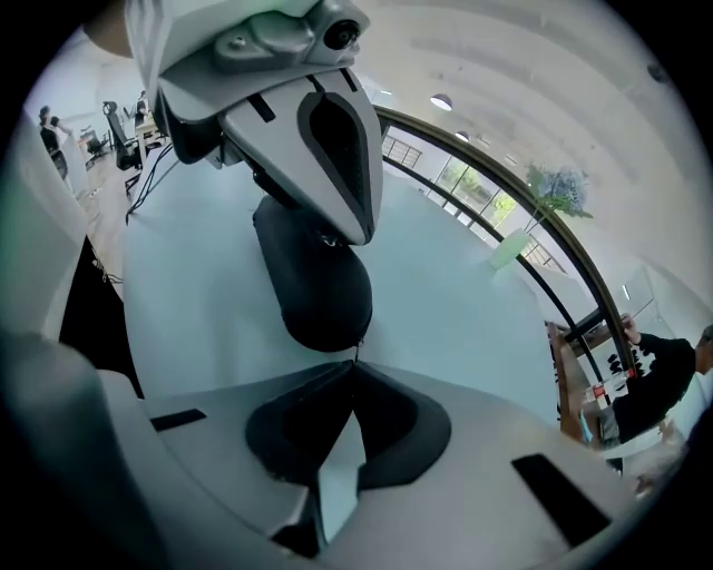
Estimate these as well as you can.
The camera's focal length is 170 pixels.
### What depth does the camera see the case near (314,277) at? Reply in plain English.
Depth: 0.097 m.

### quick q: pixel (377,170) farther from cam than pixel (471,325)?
No.

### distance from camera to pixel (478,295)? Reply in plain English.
Depth: 0.255 m.

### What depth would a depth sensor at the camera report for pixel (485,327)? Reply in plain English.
Somewhere near 0.206 m.

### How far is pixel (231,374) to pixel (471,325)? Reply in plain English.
~0.262 m

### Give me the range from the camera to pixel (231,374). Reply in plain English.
That's 0.085 m.

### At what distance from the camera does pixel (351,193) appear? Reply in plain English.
Maybe 0.098 m.

